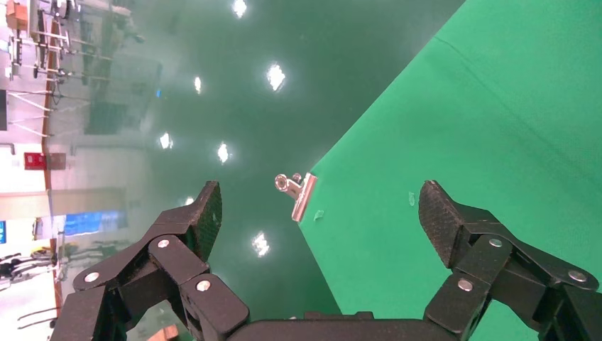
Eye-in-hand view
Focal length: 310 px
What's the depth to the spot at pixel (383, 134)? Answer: About 36.0 cm
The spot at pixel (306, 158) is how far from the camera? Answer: About 45.3 cm
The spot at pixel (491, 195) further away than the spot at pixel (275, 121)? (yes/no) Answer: No
